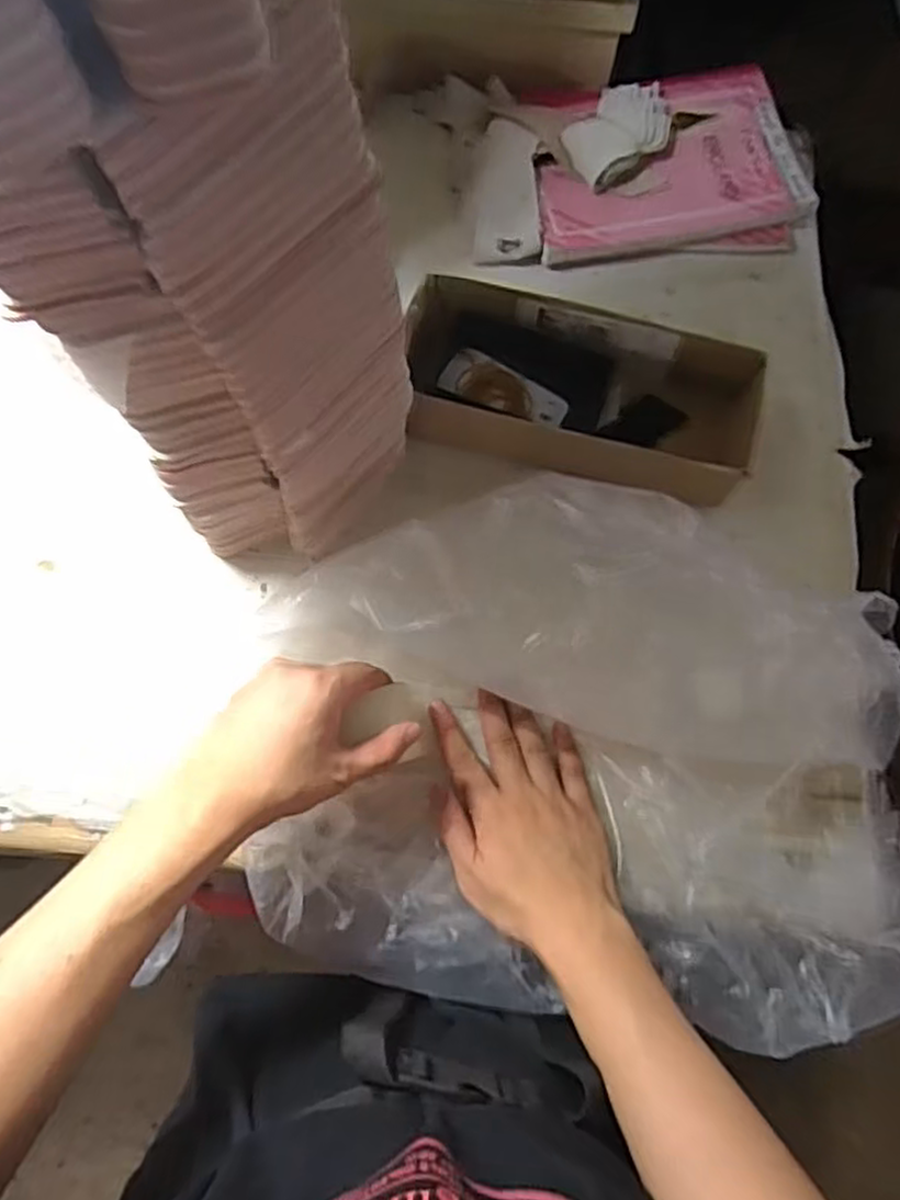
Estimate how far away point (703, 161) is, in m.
0.704
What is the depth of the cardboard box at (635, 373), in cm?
61.9
